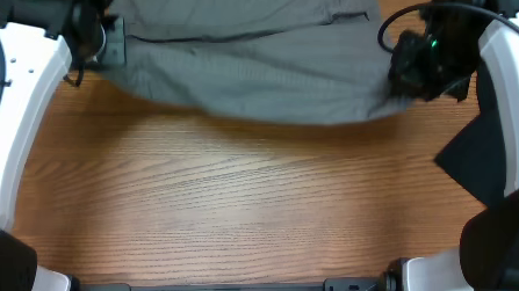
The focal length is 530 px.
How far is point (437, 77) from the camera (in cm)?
65.7
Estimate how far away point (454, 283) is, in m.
0.56
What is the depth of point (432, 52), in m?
0.64
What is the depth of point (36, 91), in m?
0.46
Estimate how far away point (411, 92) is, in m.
0.70
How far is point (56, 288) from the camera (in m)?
0.64
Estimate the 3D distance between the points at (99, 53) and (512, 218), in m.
0.47
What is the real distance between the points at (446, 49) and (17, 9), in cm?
47.5
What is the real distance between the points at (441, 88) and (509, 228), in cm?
27.6
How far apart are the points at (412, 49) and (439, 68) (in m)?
0.05
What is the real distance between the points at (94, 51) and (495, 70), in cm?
43.1
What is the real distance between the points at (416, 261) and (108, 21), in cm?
49.2
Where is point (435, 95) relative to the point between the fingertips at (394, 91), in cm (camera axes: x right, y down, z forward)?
2.5, 0.5, -8.2
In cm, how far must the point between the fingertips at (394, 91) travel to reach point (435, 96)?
8.7
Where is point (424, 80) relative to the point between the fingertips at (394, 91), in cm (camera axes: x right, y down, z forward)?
0.1, -1.4, -10.2
